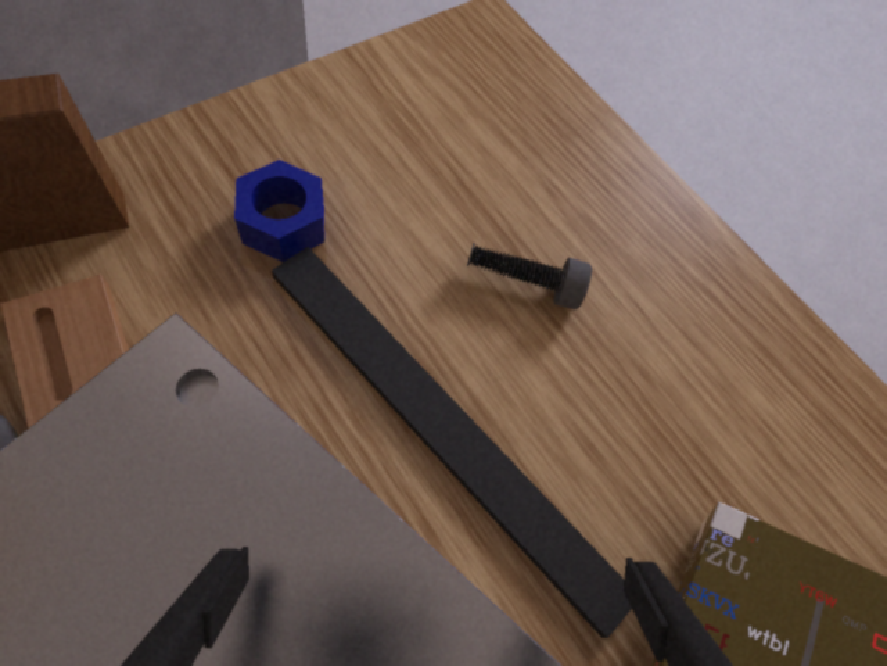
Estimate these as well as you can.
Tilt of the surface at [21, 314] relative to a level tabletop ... 0 degrees
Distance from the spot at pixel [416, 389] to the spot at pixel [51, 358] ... 15.0 cm
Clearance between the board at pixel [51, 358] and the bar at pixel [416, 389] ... 6.7 cm
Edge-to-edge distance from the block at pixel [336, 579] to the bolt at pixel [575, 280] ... 11.6 cm
